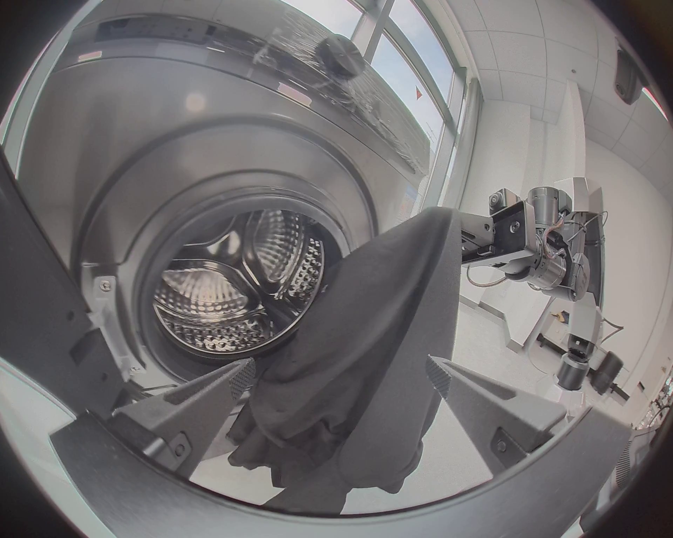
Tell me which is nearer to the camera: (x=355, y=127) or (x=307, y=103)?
(x=307, y=103)

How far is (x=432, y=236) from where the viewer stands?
0.464ft

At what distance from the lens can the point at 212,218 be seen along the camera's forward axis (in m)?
0.141

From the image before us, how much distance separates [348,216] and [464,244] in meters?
0.162

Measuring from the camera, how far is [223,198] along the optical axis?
0.141 metres

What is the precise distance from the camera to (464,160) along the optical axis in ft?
5.473

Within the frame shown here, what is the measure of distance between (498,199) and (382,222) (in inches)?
7.43

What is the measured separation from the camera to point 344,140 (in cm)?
18.9

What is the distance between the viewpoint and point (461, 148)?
162.9cm

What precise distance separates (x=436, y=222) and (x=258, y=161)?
0.570ft

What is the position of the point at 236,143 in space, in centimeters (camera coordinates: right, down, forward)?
(-8.7, -11.1, 12.8)

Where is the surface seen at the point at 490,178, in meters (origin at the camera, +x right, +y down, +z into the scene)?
(1.836, -1.080, 1.603)

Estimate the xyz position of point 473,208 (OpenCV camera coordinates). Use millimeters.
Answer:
(1668, -744, 1822)

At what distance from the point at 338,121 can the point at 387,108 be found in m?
0.102

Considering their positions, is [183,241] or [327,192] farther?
[327,192]

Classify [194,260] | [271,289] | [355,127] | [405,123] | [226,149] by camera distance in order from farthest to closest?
[271,289]
[194,260]
[405,123]
[355,127]
[226,149]

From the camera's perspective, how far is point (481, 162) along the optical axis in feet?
5.384

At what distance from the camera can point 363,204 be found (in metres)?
0.268

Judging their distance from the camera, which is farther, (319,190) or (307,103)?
(319,190)

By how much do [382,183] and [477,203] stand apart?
2322 millimetres

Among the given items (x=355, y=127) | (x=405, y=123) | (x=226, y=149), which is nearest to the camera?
(x=226, y=149)

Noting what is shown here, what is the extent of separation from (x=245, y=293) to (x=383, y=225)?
0.436m

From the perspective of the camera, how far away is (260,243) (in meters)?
0.479
